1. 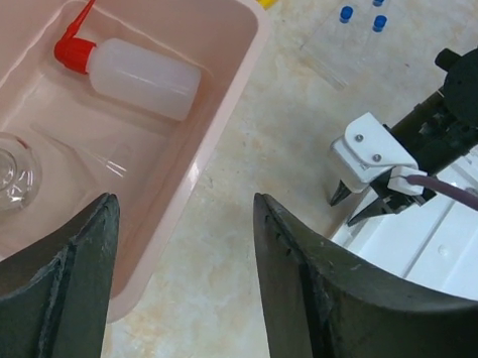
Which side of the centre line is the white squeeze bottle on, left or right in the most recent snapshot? left
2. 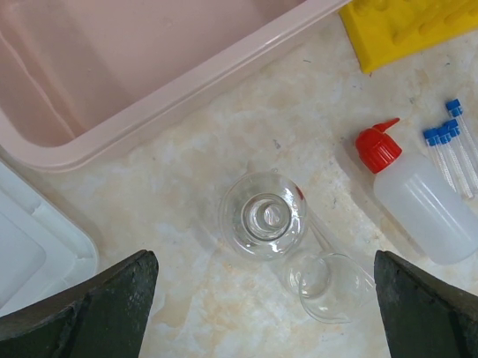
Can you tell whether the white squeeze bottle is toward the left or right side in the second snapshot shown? right
